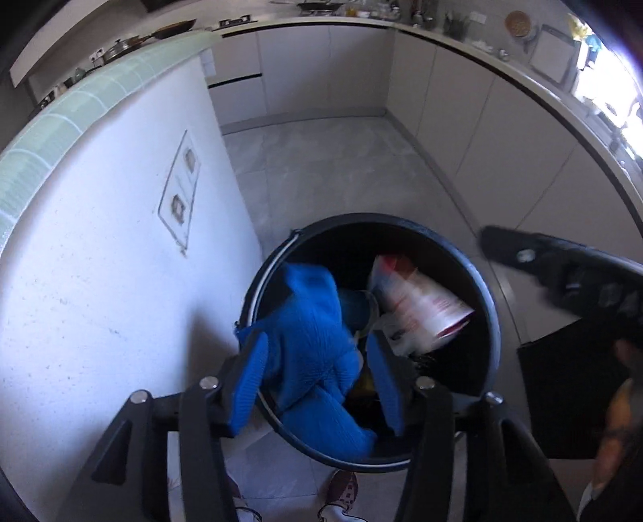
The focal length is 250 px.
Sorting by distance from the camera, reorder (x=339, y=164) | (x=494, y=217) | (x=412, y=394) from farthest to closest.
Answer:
(x=339, y=164), (x=494, y=217), (x=412, y=394)

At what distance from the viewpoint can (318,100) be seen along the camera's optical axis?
1348 mm

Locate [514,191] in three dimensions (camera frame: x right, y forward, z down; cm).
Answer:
(77.4, 67.7, -32.3)

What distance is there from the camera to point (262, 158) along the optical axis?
1.31 m

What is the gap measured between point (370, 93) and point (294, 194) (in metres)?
0.98

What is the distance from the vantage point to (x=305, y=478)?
0.63 metres

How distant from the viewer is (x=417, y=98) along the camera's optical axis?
1.06 meters

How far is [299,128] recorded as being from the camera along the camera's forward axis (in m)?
1.44

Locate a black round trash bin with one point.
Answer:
[488, 304]

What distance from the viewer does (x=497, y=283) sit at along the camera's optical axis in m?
0.92

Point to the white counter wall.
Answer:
[120,261]

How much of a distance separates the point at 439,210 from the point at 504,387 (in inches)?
35.28

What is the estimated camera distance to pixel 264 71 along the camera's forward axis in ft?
3.55

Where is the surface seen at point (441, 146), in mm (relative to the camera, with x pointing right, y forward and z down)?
(673, 1044, -679)

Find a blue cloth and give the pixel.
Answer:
(309, 341)

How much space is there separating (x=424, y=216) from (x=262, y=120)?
4.034 ft

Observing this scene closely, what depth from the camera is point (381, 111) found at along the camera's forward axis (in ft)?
4.79

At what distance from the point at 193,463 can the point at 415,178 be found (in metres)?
1.43

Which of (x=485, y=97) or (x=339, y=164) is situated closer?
(x=485, y=97)

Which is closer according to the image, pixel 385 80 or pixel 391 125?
pixel 385 80
